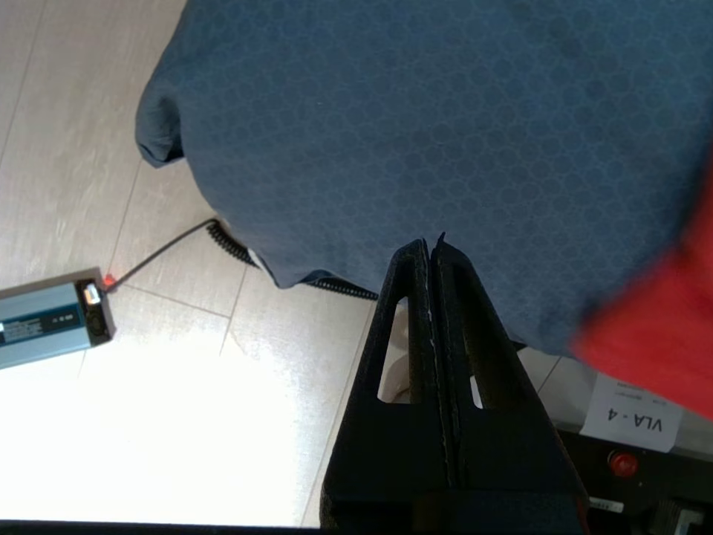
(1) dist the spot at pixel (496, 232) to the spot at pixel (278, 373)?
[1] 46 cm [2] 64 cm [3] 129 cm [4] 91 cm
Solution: 2
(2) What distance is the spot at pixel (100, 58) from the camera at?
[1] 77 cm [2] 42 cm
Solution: 1
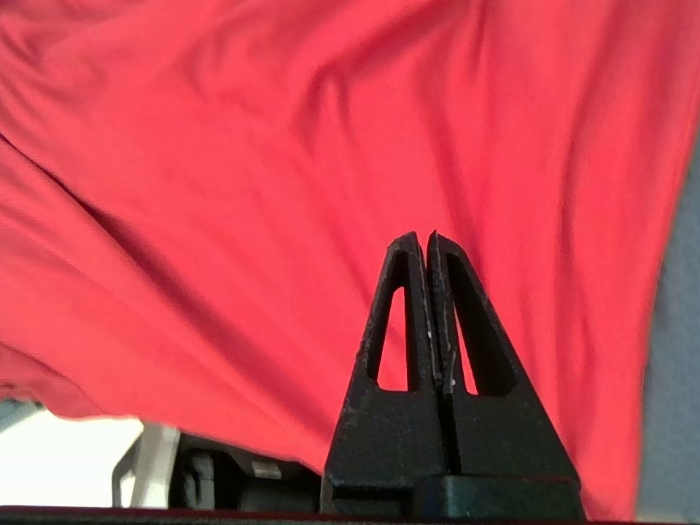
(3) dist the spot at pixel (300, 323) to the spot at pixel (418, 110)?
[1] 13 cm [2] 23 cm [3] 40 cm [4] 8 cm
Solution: 1
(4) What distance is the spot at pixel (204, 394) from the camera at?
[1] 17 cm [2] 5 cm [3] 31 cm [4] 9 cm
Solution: 3
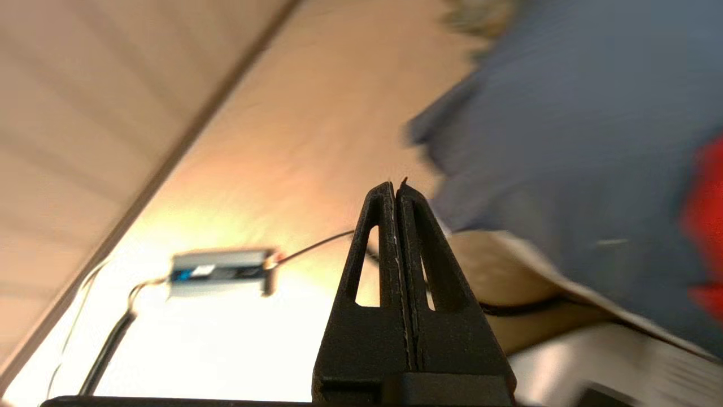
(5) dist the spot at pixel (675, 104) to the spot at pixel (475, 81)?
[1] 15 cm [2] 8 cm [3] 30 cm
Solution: 1
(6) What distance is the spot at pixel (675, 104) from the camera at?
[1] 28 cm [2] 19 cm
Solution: 1
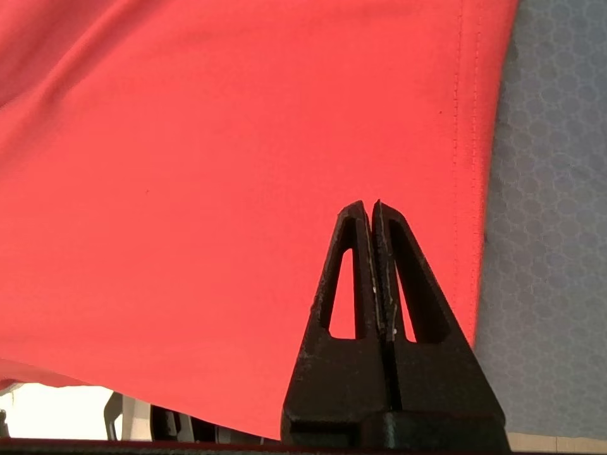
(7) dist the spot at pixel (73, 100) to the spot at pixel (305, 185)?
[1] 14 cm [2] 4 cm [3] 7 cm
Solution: 1
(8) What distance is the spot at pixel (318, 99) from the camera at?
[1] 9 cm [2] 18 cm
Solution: 2
